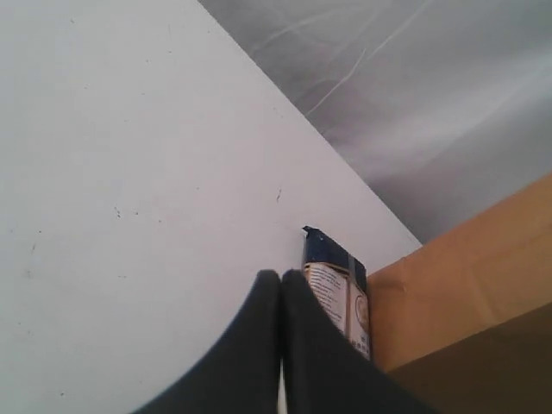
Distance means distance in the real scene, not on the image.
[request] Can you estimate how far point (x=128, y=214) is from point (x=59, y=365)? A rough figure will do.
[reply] 12 cm
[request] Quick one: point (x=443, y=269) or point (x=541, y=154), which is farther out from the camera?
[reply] point (x=541, y=154)
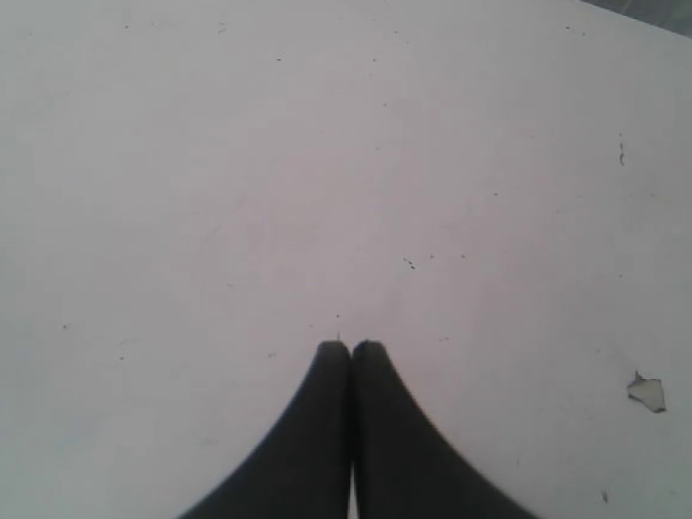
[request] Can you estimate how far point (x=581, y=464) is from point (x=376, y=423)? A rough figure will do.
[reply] 24 cm
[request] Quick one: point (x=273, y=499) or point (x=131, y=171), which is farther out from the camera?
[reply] point (x=131, y=171)
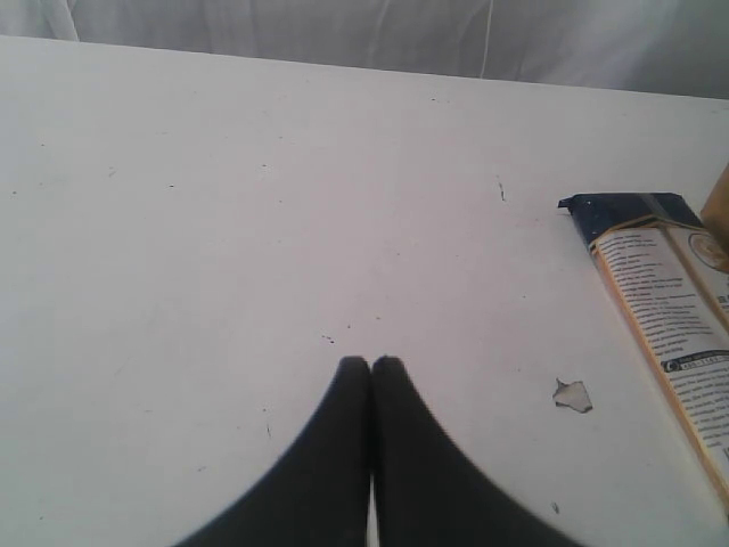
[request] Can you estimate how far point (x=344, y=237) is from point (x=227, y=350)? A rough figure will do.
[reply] 13 cm
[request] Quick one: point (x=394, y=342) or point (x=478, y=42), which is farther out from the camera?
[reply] point (x=478, y=42)
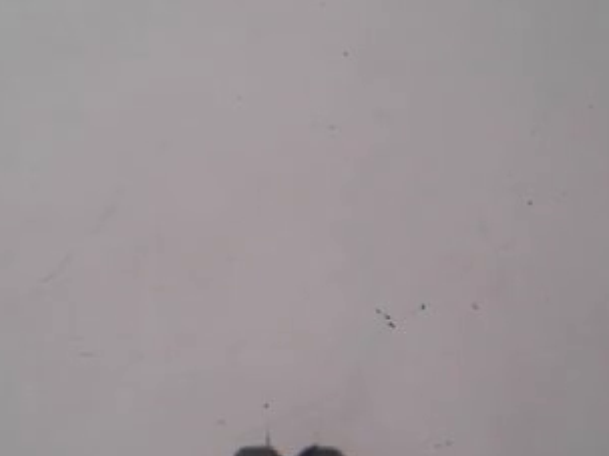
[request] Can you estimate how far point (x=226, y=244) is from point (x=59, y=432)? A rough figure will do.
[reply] 10 cm
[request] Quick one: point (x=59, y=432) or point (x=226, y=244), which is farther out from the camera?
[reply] point (x=226, y=244)
